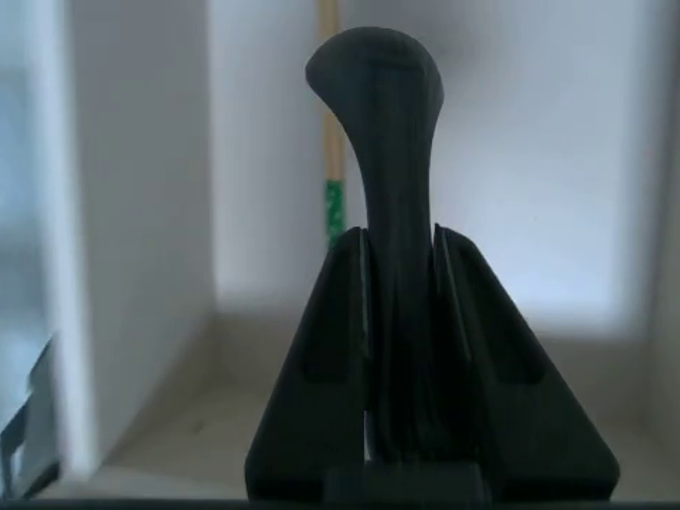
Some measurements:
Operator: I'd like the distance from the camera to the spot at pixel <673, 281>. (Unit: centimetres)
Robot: 27.7
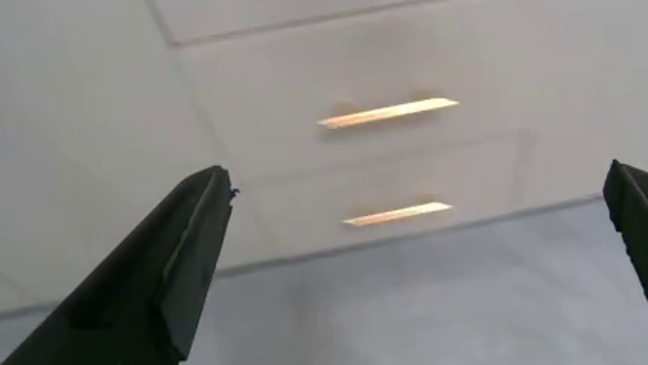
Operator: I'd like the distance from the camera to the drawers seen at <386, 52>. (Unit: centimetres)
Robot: 57.4
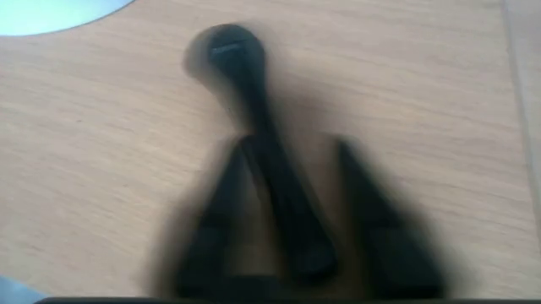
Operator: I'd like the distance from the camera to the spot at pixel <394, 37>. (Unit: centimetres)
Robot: 19.8
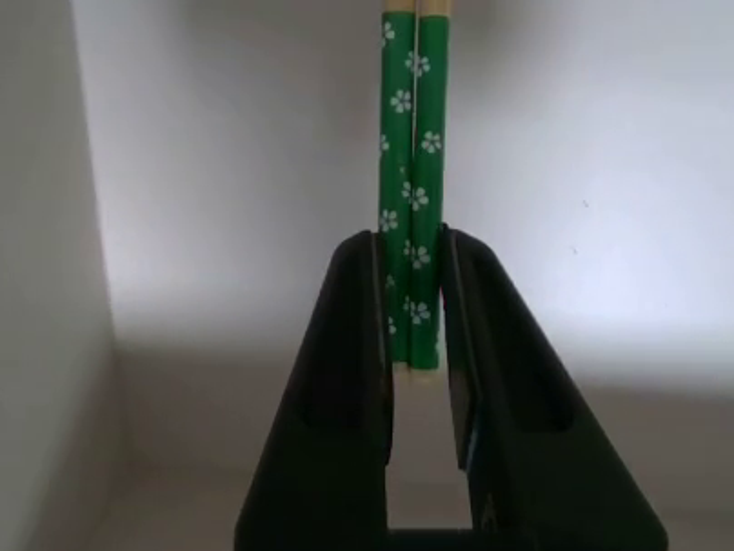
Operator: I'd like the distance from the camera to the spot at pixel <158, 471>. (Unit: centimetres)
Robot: 24.7
